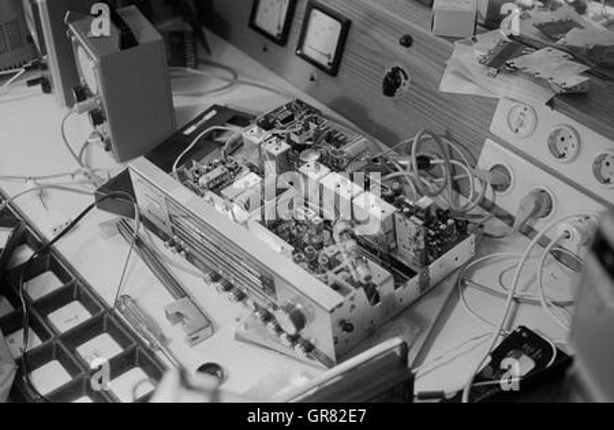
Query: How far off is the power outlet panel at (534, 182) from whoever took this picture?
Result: 1.80 metres
